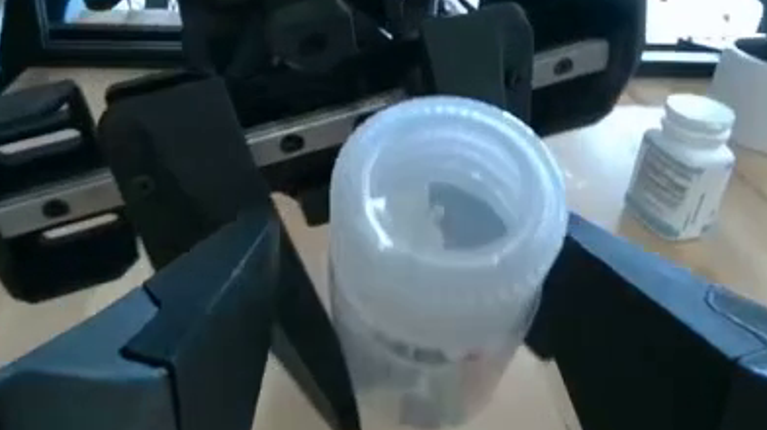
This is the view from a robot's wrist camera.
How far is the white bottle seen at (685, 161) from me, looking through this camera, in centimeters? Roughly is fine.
About 39 centimeters.

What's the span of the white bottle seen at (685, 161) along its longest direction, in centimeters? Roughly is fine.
It's about 9 centimeters long.

